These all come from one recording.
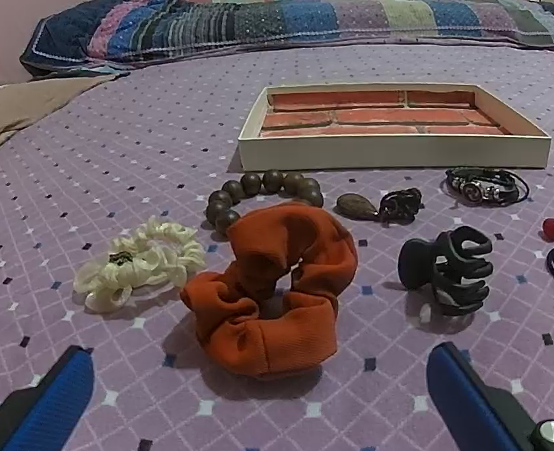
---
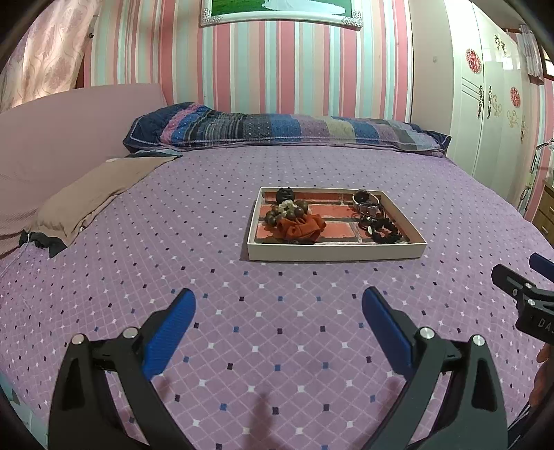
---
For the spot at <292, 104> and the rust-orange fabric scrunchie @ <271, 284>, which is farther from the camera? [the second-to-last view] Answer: The spot at <292, 104>.
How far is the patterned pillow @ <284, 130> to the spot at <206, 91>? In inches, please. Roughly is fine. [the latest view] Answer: Approx. 38 inches.
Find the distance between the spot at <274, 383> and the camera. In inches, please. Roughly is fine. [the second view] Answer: Approx. 7 inches.
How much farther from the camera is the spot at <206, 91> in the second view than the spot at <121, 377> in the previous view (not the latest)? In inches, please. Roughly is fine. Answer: 51 inches.
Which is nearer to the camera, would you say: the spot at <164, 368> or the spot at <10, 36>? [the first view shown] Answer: The spot at <164, 368>.
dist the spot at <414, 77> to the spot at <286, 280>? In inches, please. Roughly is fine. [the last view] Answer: Approx. 85 inches.
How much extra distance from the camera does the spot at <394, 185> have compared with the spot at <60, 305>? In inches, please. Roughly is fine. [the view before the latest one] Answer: Approx. 4 inches.
